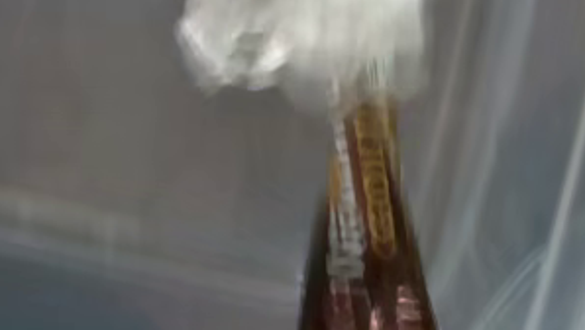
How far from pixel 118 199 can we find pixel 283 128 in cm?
6.3

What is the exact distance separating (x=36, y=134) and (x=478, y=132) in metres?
0.151

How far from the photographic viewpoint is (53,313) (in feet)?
0.749

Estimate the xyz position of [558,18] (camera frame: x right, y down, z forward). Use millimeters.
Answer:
(88, -48, 209)

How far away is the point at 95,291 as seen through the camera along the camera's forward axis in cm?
23.0

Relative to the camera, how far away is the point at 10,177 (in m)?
0.224

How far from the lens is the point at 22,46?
217 millimetres

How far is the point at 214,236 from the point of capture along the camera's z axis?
222mm

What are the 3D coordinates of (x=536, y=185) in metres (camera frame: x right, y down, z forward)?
(0.081, 0.007, 0.210)

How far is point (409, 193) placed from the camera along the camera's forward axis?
211 millimetres

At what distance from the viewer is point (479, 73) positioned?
21.0 cm

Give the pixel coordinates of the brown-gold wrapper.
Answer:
(372, 266)

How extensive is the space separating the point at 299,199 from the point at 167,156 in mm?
47

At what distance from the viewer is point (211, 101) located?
0.215m

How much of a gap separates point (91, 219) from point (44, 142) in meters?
0.031
